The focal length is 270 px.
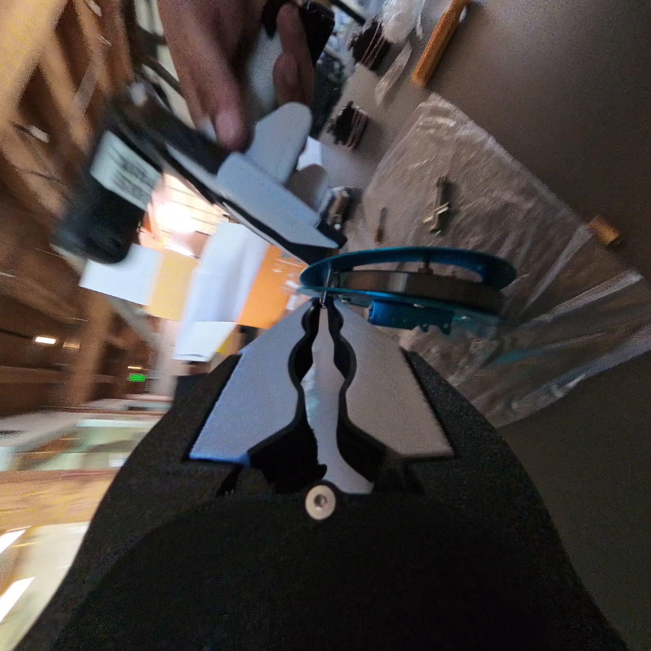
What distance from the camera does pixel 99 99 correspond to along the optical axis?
15.556 feet

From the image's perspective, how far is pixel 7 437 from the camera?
10.498ft

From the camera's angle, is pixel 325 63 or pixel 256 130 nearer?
pixel 256 130

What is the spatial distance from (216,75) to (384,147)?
25.7 cm

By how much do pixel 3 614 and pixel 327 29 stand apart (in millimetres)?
5364

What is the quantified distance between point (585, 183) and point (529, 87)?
0.09 metres

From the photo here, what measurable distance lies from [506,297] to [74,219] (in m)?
0.27

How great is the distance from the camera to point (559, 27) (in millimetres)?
169

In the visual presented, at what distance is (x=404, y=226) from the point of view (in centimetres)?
27.3

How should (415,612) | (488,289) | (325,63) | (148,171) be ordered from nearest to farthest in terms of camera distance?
(415,612), (488,289), (148,171), (325,63)

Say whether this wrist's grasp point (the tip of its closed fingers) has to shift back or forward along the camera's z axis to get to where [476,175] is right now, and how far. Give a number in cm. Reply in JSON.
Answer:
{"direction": "forward", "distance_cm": 5.2}

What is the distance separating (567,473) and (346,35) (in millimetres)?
4212

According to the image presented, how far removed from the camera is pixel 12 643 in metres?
2.82

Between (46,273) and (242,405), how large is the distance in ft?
21.66

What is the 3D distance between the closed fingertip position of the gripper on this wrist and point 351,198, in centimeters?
30.0

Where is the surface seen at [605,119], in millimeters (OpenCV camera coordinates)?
(143, -105, 140)

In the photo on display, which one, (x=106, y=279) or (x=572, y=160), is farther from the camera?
(x=106, y=279)

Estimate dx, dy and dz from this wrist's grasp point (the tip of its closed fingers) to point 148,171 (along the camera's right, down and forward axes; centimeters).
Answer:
(-12.3, -9.2, 3.7)

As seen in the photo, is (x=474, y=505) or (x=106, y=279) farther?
(x=106, y=279)

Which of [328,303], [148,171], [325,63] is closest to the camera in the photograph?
[328,303]

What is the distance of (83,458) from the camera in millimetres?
3238

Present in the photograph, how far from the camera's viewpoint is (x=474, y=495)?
0.185 ft

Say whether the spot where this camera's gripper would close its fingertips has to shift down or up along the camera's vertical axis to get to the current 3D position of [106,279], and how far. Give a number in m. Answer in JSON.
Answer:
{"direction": "up", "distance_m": 0.174}

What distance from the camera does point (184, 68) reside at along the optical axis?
150 millimetres

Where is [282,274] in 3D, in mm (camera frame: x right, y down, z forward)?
(-76, -91, 486)

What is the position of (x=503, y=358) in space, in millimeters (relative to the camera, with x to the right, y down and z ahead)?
(106, 19, 162)

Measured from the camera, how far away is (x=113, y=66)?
190.10 inches
